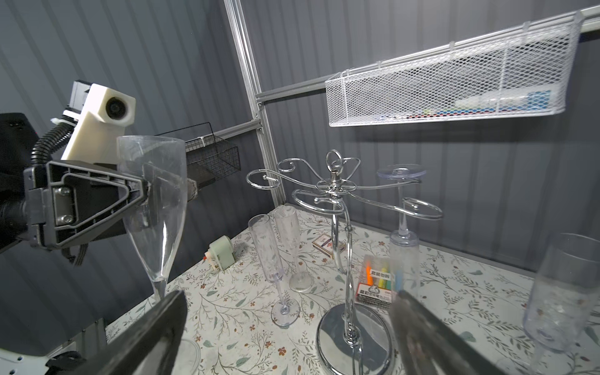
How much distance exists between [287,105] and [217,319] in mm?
687

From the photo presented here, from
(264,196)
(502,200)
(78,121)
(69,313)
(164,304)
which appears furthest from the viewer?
(264,196)

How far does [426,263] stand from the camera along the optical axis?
0.54 metres

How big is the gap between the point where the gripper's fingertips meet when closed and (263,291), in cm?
54.0

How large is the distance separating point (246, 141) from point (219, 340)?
0.66 metres

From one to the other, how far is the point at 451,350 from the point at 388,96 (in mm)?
474

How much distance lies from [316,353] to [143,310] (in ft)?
1.72

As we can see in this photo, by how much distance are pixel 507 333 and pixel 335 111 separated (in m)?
0.53

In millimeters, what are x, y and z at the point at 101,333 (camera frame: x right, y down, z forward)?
(-512, 385, 572)

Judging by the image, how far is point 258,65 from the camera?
32.86 inches

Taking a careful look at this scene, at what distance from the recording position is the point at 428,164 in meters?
0.55

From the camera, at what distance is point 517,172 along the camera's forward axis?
436 mm

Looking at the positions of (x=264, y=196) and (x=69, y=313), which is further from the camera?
(x=264, y=196)

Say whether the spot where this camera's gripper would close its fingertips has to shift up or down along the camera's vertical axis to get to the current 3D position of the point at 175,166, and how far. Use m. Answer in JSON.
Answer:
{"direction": "up", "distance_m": 0.063}

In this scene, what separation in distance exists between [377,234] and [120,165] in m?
0.68

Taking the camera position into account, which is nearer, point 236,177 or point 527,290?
point 527,290

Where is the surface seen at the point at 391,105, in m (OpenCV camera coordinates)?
(0.221, -0.156, 0.453)

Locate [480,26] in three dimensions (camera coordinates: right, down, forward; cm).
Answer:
(35.9, -27.3, 39.2)

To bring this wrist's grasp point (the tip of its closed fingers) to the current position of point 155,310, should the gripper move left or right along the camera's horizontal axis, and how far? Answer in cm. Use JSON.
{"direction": "left", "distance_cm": 4.7}

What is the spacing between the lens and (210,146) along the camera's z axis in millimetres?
776

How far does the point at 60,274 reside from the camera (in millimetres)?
556

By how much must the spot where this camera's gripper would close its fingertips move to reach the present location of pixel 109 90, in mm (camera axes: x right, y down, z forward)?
(-172, -135, 109)

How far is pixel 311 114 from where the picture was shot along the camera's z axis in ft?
2.45

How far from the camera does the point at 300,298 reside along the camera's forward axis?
535mm

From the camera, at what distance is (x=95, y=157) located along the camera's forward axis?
0.21m

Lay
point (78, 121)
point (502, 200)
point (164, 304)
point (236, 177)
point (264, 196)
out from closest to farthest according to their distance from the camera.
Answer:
point (164, 304)
point (78, 121)
point (502, 200)
point (236, 177)
point (264, 196)
